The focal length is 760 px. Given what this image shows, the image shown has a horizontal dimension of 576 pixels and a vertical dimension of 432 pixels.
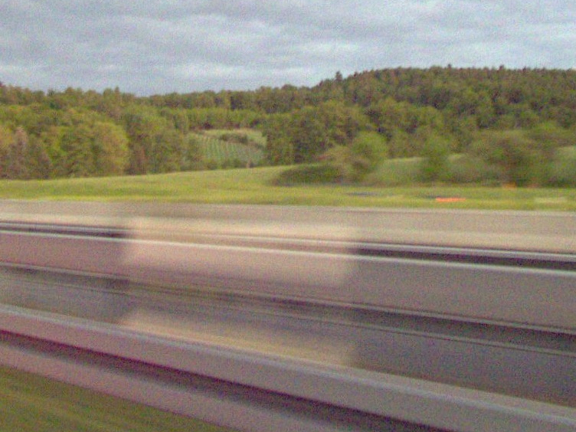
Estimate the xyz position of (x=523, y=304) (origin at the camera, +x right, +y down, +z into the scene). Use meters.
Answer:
(3.11, 1.14, 10.62)

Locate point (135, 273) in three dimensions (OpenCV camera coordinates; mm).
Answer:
(-2883, 1037, 14290)

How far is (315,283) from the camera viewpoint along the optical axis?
499 inches

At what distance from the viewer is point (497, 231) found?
18853 millimetres

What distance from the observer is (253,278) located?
13.5 meters

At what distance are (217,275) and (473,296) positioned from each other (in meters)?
4.64

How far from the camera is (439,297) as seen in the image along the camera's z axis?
36.8 feet

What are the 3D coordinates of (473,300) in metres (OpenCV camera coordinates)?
(2.56, 1.13, 11.02)

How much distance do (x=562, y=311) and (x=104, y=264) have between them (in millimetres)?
9068

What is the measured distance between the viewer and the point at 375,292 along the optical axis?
11686 millimetres

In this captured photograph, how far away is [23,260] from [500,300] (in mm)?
10381

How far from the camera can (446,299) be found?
1103cm

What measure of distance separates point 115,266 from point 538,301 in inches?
324

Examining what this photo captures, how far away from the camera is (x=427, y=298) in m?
11.1

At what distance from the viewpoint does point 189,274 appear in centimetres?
1394

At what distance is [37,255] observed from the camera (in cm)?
1773

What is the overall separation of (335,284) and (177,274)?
317 cm

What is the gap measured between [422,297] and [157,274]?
518 centimetres
